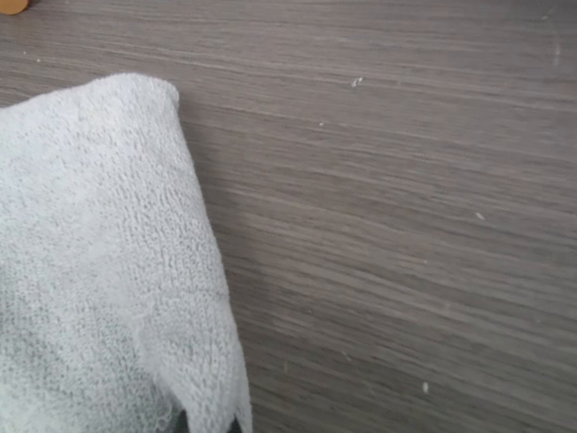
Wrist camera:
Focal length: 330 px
I'd like to know the distance between the folded pale grey-white towel seen at column 14, row 272 and pixel column 32, row 305. I need it in cm.
1.4 cm

For my depth test, please say which of pixel column 78, row 71 and the folded pale grey-white towel seen at column 14, row 272 is the farther object.
Pixel column 78, row 71

For this photo, is pixel column 32, row 305 or pixel column 352, row 255 closer to the camera?
Pixel column 32, row 305

What distance is there between pixel column 131, row 79 and pixel column 384, row 410 (cm)?
14.8 cm

Estimate the camera's range to pixel column 160, row 27. I need it in cm.
19.3 cm

Which is more close to camera, pixel column 131, row 79 or pixel column 16, row 337?
Pixel column 16, row 337

